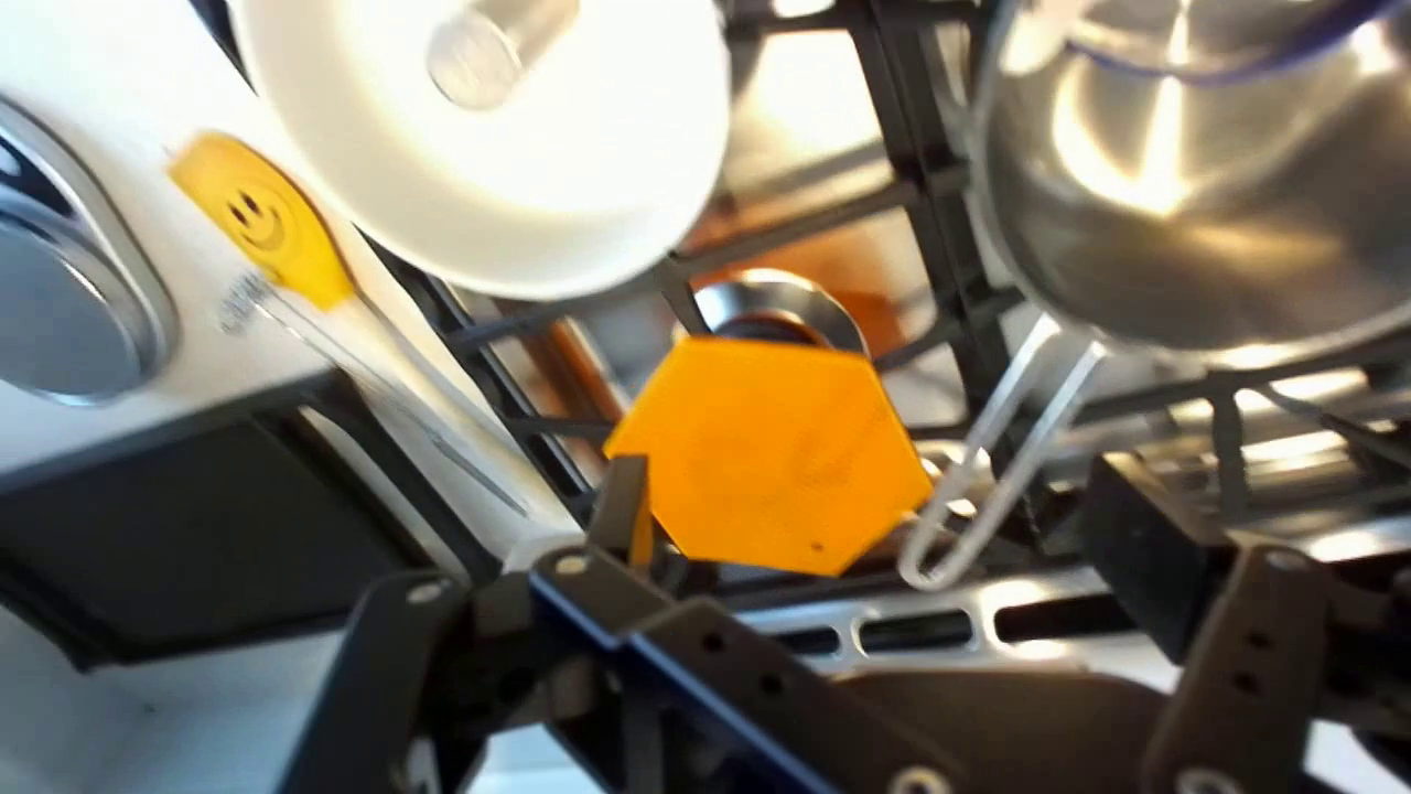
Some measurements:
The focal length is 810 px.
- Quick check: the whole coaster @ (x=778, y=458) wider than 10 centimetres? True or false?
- True.
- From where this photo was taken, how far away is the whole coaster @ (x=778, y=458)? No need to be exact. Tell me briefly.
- From where the picture was taken, the whole coaster @ (x=778, y=458) is about 47 centimetres away.
